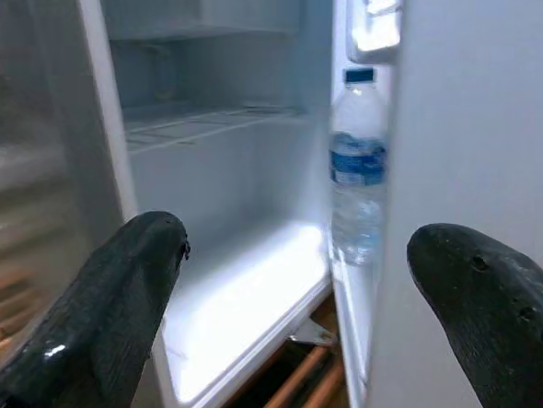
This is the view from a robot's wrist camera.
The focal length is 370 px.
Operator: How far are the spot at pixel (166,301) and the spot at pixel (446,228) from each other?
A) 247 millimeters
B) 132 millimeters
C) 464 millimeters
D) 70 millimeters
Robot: D)
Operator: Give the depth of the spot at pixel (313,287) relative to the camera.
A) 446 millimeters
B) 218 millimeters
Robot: A)
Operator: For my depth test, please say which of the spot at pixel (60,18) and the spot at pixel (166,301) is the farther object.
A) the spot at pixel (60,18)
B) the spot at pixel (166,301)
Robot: A)
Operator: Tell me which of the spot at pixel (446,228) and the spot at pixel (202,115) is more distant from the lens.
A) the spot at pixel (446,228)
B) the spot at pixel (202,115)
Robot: B)
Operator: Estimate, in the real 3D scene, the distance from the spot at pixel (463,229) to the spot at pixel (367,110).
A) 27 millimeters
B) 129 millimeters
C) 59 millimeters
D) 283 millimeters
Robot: D)
